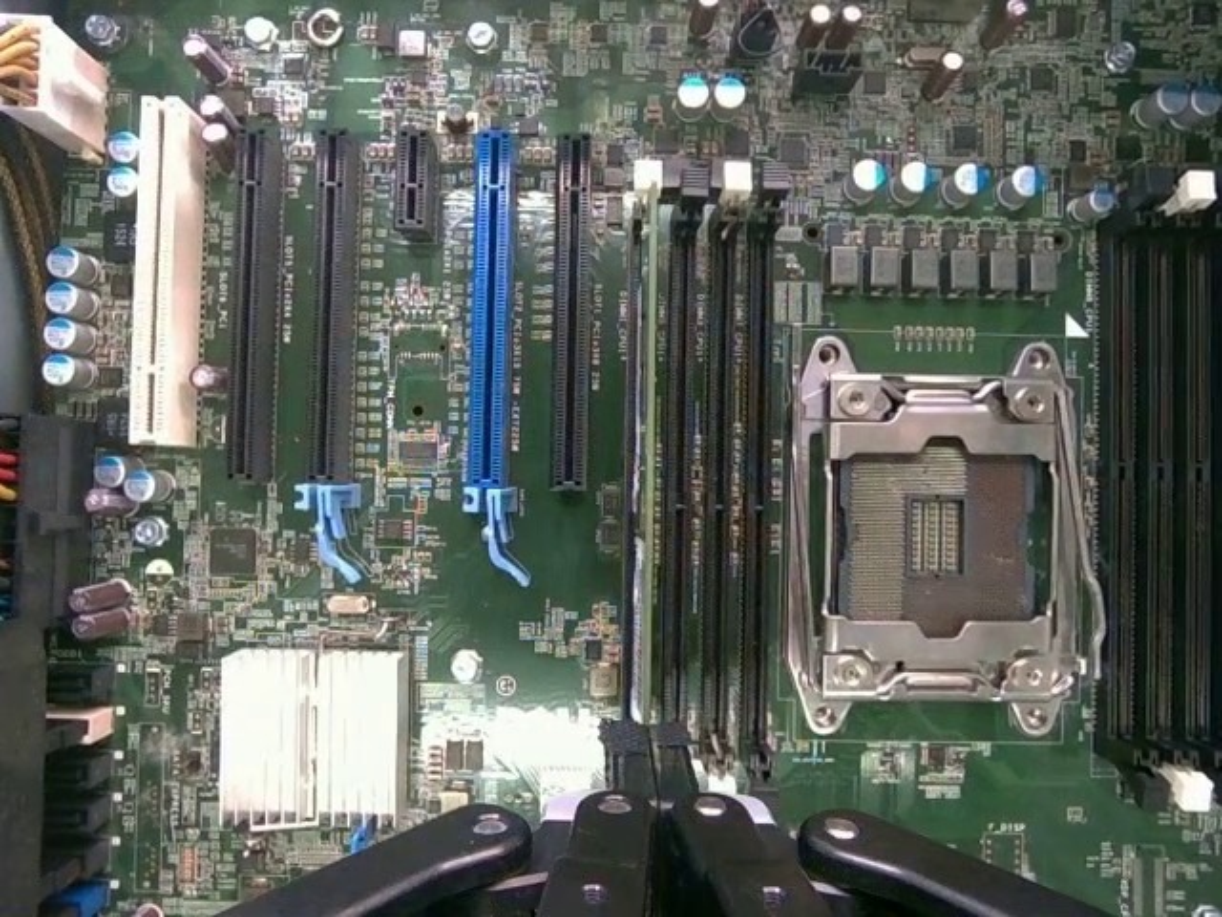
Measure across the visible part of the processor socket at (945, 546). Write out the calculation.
Real size ≈ 8.3 cm
Endpoints: (945, 377), (945, 700)
Apparent size = 700 - 377 = 323 px
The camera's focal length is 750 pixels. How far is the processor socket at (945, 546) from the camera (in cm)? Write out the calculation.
Depth = focal length * real size / apparent size = 750 * 8.3 / 323 = 19.3 cm
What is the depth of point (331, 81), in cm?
19.9
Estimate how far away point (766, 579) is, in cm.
19.5
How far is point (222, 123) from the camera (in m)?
0.189
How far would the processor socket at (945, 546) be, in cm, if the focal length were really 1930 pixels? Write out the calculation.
Depth = focal length * real size / apparent size = 1930 * 8.3 / 323 = 49.6 cm
